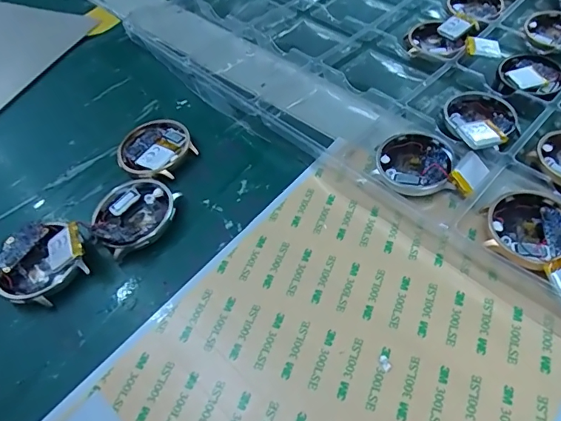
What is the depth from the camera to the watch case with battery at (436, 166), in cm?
25.5
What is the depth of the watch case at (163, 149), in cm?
28.3
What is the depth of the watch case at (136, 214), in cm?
25.2
